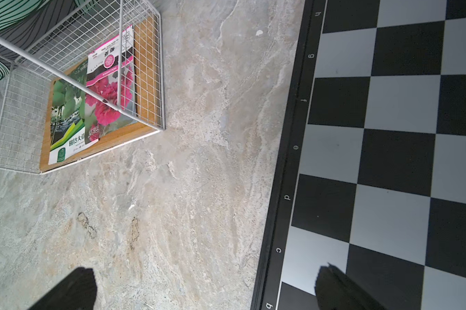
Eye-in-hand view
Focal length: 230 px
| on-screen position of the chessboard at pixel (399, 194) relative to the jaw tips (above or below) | above |
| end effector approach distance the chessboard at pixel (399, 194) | 6.7 centimeters |
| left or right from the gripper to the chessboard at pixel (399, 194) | right |
